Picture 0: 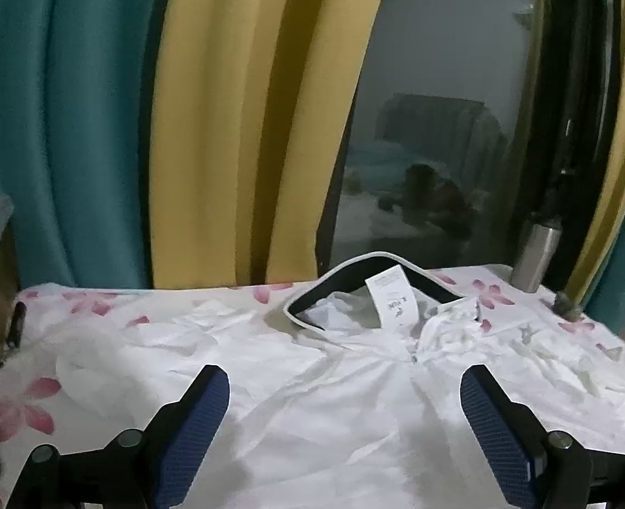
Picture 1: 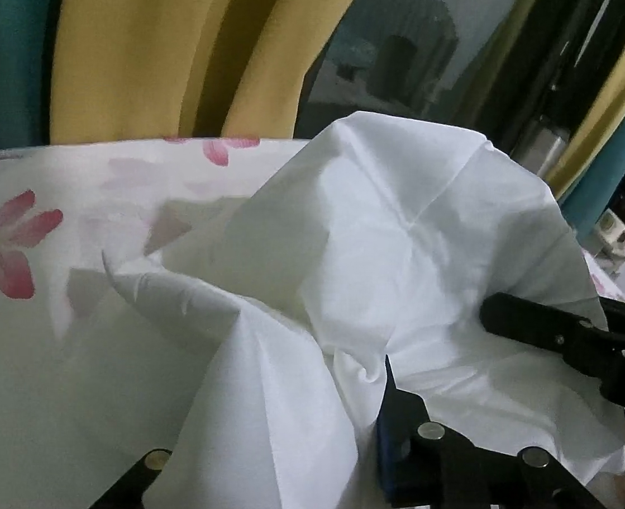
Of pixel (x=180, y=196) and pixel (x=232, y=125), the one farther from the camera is pixel (x=232, y=125).
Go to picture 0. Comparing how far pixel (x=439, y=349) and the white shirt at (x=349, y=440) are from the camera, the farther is pixel (x=439, y=349).
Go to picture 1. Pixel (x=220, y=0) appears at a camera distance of twenty-four centimetres.
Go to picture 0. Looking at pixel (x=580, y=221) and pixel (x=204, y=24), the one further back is pixel (x=580, y=221).
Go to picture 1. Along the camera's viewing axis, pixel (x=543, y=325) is thirteen centimetres out.
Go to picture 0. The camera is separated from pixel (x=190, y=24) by thirty centimetres.
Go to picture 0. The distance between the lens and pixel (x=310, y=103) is forty centimetres.
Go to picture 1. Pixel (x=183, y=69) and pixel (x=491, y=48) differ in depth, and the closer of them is pixel (x=183, y=69).
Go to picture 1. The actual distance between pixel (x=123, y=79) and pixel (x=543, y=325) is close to thirty-three centimetres.
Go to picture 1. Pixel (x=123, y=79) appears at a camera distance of twenty-two centimetres.
